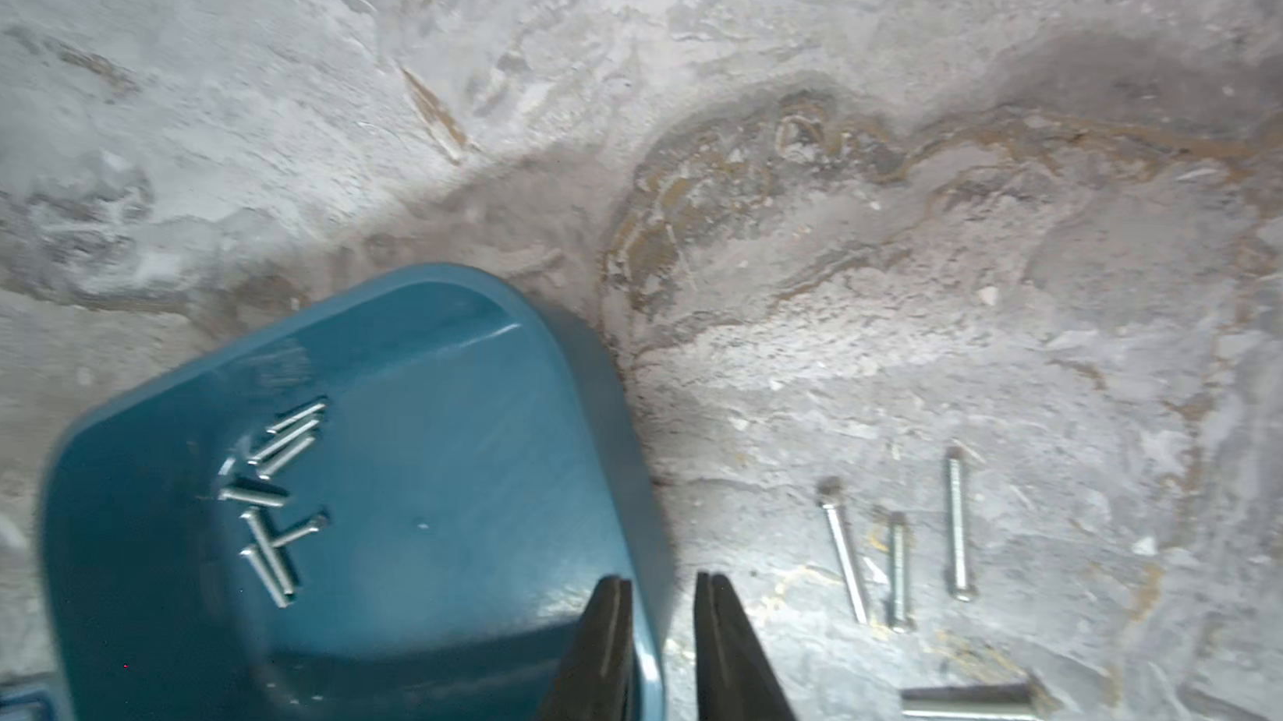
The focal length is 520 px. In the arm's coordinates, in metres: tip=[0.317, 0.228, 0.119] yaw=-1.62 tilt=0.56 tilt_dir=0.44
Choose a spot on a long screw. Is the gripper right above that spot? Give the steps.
Long screw: at (831, 496)
Where the gripper would land: (752, 456)
Gap right in the image ~ 0.029 m
Gap up in the image ~ -0.012 m
Image right, in the arm's axes = (cos(yaw), sin(yaw)) = (cos(-1.62), sin(-1.62)) = (-0.049, -0.999)
Image up, in the arm's axes = (-sin(yaw), cos(yaw)) = (0.999, -0.049)
Move = gap right * image right + gap up * image up = 0.029 * (-0.049, -0.999) + (-0.012) * (0.999, -0.049) = (-0.013, -0.028) m
Target = tip + move = (0.317, 0.228) + (-0.013, -0.028) = (0.304, 0.200) m
Distance to move = sqrt((-0.013)**2 + (-0.028)**2) = 0.031 m
Lined up (within 0.02 m)? 0.031 >= 0.02, so no
